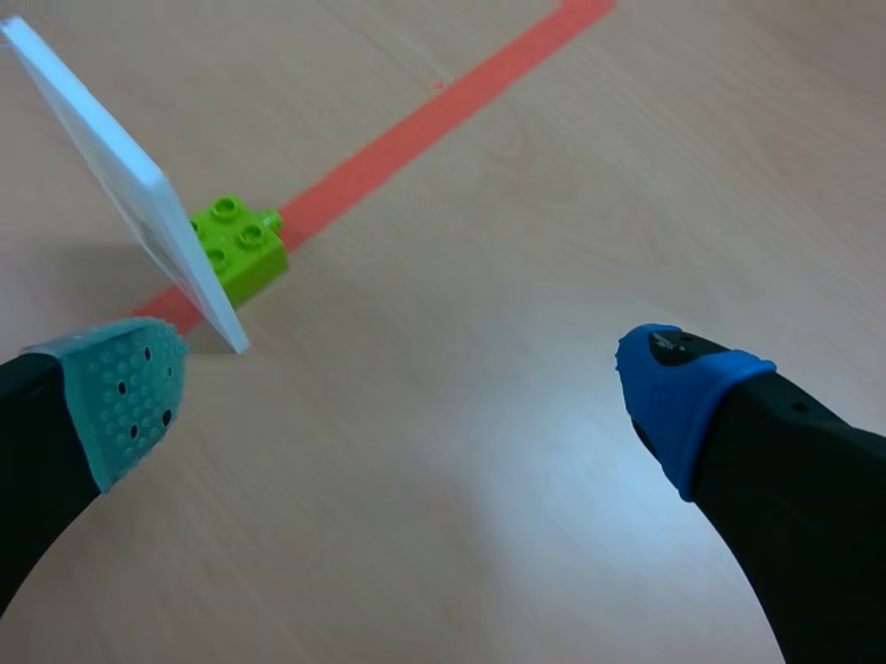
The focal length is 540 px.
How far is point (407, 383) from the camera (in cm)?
20.6
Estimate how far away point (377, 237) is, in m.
0.23
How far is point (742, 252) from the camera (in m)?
0.25
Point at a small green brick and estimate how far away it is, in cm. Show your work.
Pixel: (238, 242)
Edges: (223, 196), (266, 283)
Span in pixels = √((266 - 223)² + (283 - 196)²) = 97 px
True span ≈ 3.8 cm
Distance from the camera = focal length × true span / span in pixels = 540 × 3.8 / 97 = 21.2 cm
